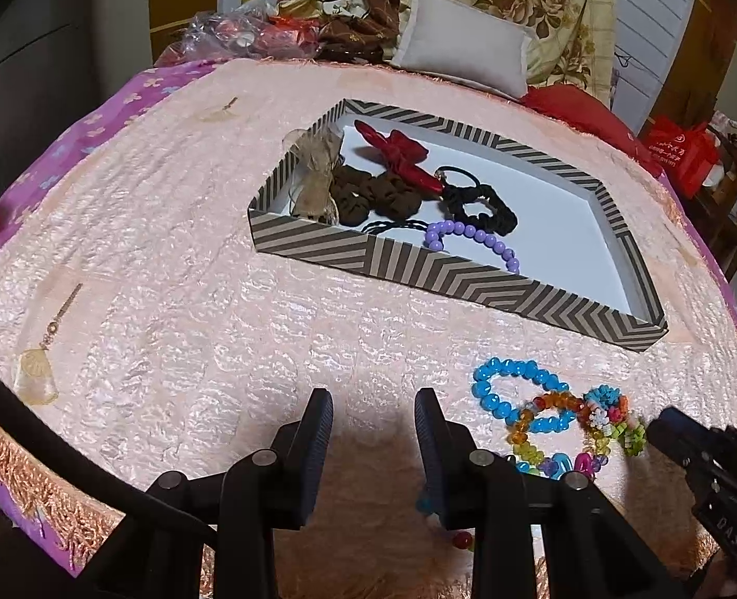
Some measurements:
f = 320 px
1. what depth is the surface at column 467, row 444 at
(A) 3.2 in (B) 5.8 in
(A) 3.2 in
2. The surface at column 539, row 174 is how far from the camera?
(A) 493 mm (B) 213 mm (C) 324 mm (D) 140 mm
(C) 324 mm
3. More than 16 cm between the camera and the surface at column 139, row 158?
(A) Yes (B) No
(A) Yes
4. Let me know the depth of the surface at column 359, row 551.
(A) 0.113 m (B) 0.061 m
(A) 0.113 m
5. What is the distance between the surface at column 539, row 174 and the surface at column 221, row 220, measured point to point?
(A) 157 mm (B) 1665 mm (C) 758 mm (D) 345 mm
(D) 345 mm
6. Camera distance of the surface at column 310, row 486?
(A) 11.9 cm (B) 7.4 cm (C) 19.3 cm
(B) 7.4 cm
